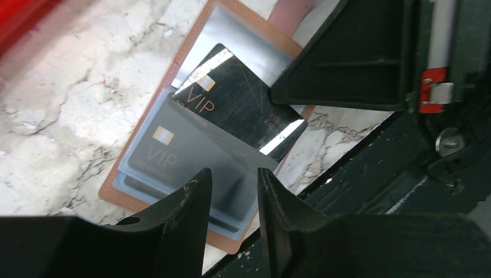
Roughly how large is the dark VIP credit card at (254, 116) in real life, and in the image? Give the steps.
Physical size: about 8.6 cm
Endpoints: (194, 70), (292, 145)
Size in the image = sqrt((292 - 194)^2 + (145 - 70)^2) = 123 px
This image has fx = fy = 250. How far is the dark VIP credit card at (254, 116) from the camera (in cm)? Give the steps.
Depth = focal length * physical size / size in the image = 250 * 8.6 / 123 = 17.5 cm
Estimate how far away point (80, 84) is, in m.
0.16
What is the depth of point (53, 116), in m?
0.15
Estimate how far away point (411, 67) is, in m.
0.11
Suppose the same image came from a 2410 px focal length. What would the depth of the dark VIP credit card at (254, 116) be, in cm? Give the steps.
Depth = focal length * physical size / size in the image = 2410 * 8.6 / 123 = 168.5 cm
